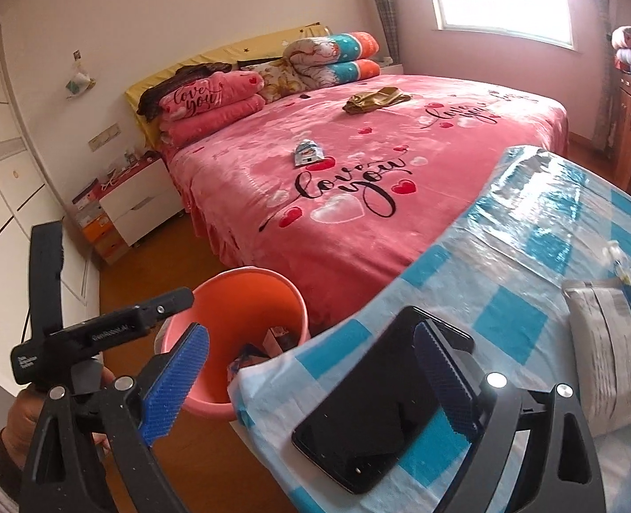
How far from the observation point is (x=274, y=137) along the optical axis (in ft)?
3.43

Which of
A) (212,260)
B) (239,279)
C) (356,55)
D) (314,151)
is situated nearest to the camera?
(239,279)

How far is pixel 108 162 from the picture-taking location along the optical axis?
1504 mm

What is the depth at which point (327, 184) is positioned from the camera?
0.61 m

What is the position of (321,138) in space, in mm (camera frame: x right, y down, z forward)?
(21, -407, 884)

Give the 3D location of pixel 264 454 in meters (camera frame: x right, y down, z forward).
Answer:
(-0.035, 0.137, 0.151)

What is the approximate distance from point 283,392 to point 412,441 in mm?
98

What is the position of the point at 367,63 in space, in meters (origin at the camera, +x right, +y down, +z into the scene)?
(0.411, -1.526, 1.740)

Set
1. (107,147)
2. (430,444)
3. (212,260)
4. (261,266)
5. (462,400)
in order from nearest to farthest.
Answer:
(462,400)
(430,444)
(261,266)
(212,260)
(107,147)

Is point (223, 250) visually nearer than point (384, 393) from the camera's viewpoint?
No

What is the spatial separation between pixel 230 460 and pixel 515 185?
3.080ft

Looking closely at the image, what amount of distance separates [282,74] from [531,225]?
1987 mm

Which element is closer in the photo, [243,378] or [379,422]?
[379,422]

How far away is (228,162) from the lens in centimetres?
92.5

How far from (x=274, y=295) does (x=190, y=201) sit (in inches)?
36.60

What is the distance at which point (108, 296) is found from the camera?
1.30m

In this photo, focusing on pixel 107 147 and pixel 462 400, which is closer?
pixel 462 400

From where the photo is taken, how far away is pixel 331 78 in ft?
5.45

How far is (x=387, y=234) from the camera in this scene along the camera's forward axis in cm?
42.9

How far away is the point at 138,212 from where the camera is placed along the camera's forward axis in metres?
1.49

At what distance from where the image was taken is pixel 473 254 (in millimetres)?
232

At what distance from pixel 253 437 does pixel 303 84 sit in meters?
2.10

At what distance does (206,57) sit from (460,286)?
2.27 meters
